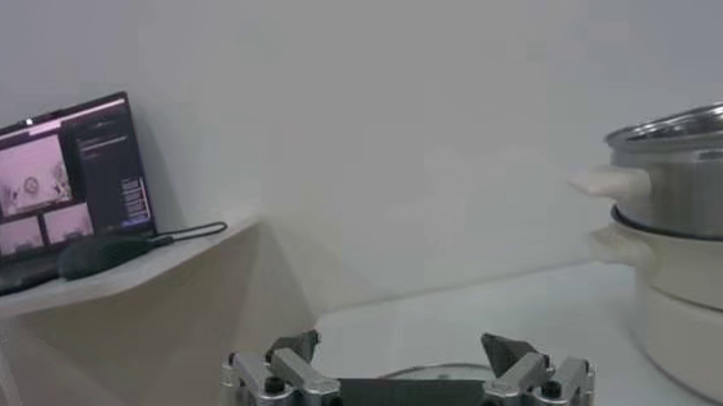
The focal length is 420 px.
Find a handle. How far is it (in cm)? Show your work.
Position in the image: (611, 181)
Endpoints: (573, 177), (650, 187)
Size in pixels = sqrt((650 - 573)^2 + (187 - 177)^2) = 78 px
Real size ≈ 6.9 cm
Distance = focal length * real size / size in pixels = 420 * 6.9 / 78 = 37.2 cm
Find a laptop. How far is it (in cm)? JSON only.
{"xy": [60, 189], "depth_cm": 74.6}
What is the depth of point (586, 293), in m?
0.583
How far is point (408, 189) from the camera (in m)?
0.703
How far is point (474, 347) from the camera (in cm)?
52.5
